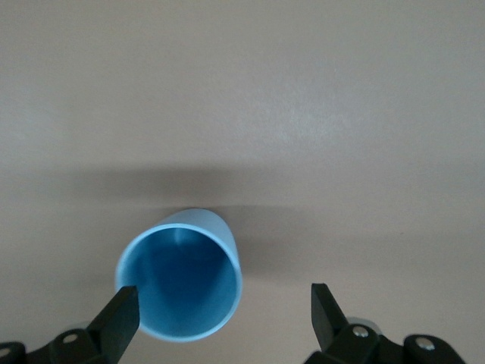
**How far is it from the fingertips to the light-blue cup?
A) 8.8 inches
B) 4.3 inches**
B

